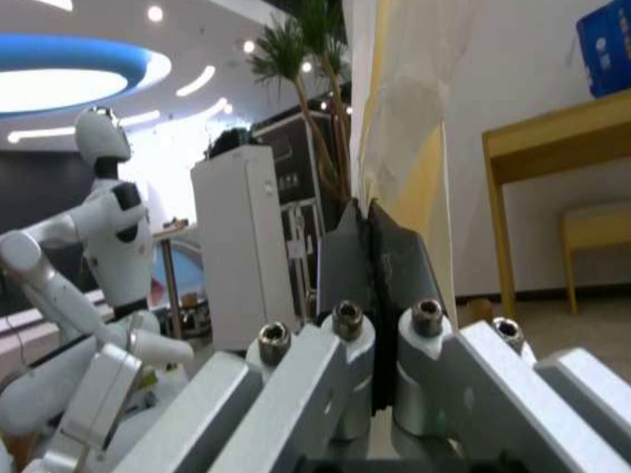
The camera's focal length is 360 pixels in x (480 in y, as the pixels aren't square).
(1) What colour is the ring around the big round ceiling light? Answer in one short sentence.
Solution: The ring around the ceiling light is blue.
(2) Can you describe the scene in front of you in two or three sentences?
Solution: Your gripper points into an indoor room, with a pale, partly yellowish sheet-like material hanging just beyond its dark fingertips. A white humanoid robot is on the left, with a tall white cabinet and a leafy plant further back. On the right, light wooden furniture stands by a white wall, with a blue item on top.
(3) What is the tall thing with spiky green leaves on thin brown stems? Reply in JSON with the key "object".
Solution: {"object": "plant"}
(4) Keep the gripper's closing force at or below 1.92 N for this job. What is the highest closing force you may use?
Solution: 1.92 N
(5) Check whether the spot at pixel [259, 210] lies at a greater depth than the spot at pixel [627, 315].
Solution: yep
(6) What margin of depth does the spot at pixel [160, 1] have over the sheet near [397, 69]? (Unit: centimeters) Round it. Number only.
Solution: 393
